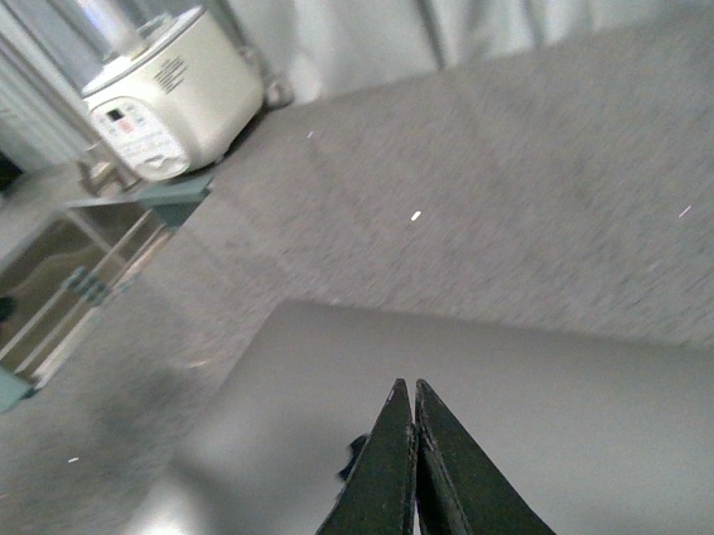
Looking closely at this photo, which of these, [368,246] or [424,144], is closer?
[368,246]

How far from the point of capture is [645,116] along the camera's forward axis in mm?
382

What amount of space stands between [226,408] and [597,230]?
294 millimetres

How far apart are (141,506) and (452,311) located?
0.260 metres

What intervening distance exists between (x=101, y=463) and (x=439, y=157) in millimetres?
405

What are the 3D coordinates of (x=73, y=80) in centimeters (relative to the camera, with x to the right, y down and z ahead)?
(-40.7, -26.9, 72.0)

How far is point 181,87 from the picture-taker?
2.259 feet

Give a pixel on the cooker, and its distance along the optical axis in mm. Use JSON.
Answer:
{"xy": [173, 90], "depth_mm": 683}

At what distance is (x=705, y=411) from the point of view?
21.1 cm

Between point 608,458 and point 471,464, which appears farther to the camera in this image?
point 608,458

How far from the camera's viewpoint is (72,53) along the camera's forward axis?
704 millimetres

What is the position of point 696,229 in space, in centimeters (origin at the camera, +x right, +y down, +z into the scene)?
(19.9, -2.3, 29.2)

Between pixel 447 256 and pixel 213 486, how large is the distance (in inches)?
9.13

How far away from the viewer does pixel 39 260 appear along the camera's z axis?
94.2 cm

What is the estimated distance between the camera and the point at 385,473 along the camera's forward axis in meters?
0.071

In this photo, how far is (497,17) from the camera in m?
0.557

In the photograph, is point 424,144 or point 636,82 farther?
point 424,144

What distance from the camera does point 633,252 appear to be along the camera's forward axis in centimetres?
30.2
